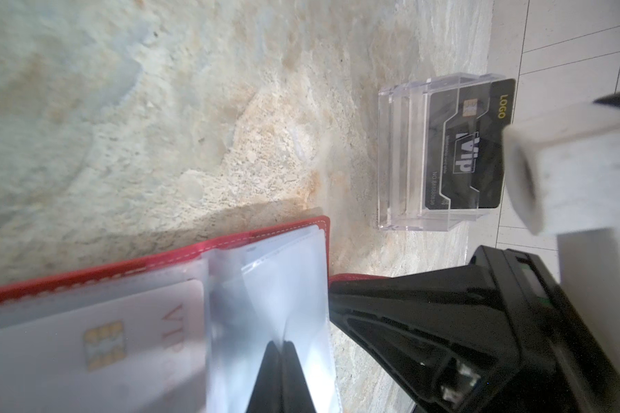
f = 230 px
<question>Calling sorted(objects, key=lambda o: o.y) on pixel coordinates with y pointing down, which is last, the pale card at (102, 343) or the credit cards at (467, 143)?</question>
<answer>The pale card</answer>
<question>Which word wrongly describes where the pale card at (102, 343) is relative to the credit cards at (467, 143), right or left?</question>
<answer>Right</answer>
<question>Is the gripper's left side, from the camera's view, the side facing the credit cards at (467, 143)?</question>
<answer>No</answer>
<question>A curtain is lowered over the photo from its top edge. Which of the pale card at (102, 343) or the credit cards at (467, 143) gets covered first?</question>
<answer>The credit cards</answer>
